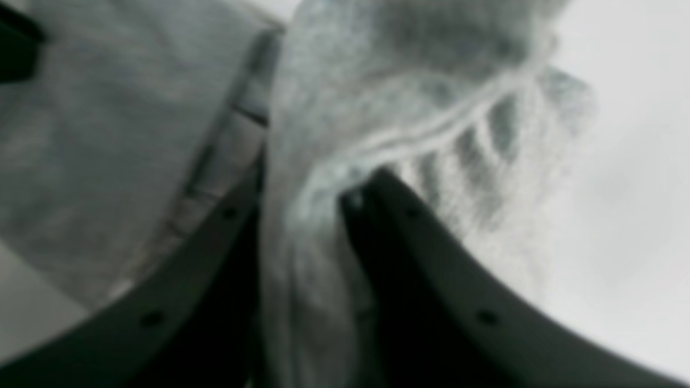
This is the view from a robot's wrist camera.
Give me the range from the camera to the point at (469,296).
0.065 meters
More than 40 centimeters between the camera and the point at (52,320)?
no
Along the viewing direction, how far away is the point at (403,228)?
0.080 meters
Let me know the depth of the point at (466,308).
0.063 meters
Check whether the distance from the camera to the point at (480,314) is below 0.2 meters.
yes
